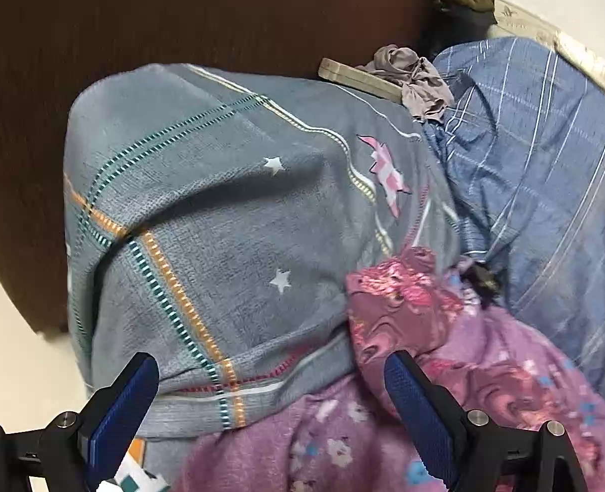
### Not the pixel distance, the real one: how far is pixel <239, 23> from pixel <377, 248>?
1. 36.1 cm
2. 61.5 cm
1

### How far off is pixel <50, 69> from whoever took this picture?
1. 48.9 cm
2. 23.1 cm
2

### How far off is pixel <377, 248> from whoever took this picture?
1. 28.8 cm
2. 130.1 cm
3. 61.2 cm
1

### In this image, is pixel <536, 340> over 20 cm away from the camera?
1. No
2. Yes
2

